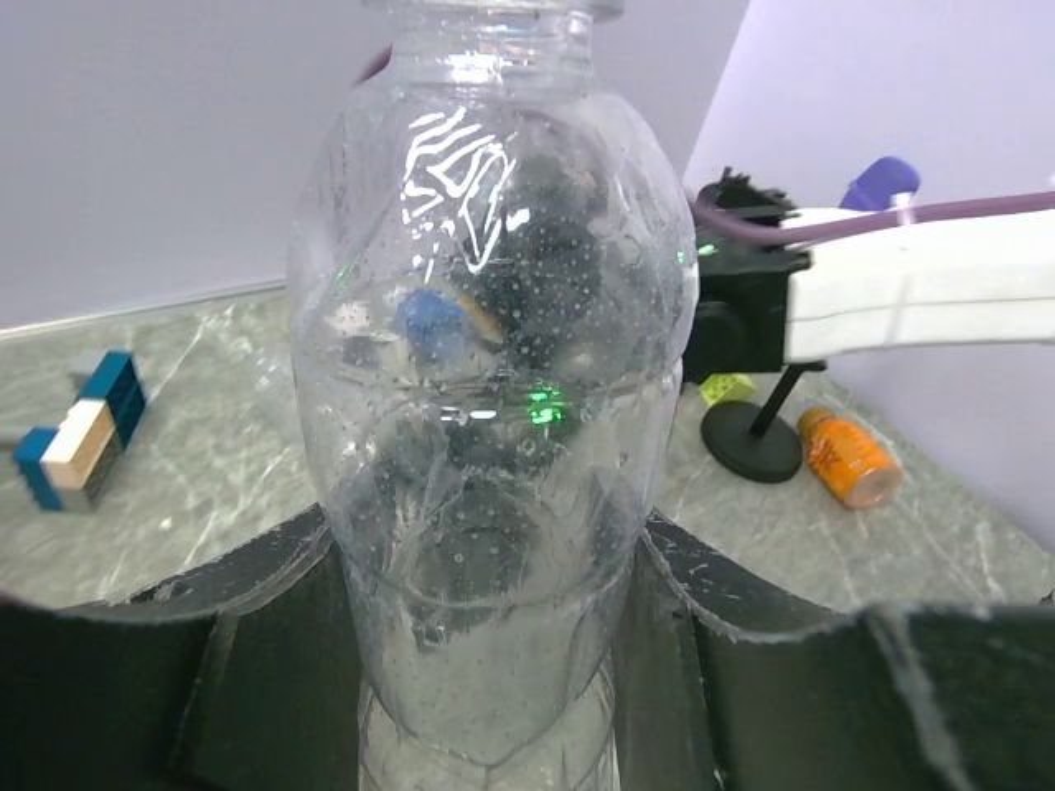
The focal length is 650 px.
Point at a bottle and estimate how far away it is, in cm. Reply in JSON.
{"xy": [848, 460], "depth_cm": 66.3}
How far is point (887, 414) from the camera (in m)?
0.840
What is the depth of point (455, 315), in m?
0.069
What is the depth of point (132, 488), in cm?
53.5
